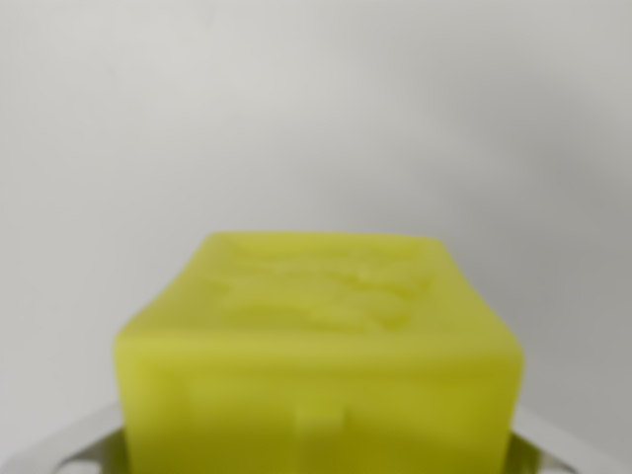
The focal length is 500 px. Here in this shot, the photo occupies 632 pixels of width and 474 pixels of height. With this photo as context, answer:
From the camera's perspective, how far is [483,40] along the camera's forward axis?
1.106 feet

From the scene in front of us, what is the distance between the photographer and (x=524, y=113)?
34.9 cm

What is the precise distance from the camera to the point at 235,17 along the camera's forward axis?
1.097 feet

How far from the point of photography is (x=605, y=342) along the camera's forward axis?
0.40 meters

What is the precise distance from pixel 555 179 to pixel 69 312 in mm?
380

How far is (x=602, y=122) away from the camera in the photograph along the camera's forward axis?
1.150 ft

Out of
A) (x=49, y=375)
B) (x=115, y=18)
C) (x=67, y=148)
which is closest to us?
(x=115, y=18)

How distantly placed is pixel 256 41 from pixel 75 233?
19.4cm

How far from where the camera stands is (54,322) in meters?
0.40

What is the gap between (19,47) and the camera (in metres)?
0.34

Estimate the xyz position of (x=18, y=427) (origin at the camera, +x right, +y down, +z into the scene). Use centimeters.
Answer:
(-25.7, 15.8, 42.1)

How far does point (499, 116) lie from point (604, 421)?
0.882ft

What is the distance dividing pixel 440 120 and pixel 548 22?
92 mm

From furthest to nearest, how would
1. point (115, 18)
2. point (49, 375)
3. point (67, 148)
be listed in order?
point (49, 375) > point (67, 148) > point (115, 18)

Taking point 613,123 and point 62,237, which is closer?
point 613,123

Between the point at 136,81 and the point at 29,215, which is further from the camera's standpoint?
the point at 29,215

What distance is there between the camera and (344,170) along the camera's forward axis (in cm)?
36.1

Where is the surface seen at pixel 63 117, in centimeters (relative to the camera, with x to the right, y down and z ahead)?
(-18.2, -8.5, 35.3)

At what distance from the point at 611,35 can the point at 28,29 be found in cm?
39.0

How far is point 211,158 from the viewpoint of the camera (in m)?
0.36

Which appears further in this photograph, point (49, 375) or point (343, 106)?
point (49, 375)

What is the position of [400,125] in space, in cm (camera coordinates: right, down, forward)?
(5.4, -7.9, 35.2)

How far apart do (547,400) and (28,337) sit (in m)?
0.42
